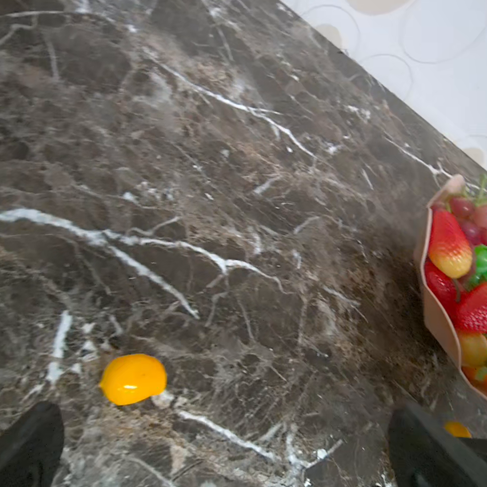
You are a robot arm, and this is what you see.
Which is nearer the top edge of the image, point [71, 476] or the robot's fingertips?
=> The robot's fingertips are closer to the top edge than point [71, 476].
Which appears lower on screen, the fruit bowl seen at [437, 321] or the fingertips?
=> The fingertips are lower in the shot.
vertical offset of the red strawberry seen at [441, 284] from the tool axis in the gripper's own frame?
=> The gripper should go 0.10m down.
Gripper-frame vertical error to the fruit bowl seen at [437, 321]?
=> The gripper should go 0.12m down.
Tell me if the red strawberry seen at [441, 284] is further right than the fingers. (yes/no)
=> yes
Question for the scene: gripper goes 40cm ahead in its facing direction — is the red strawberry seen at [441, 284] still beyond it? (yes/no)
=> no
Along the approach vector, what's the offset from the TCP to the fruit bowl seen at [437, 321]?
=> 0.18m from the fingertips.
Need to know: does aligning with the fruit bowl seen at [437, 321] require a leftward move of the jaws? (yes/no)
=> no
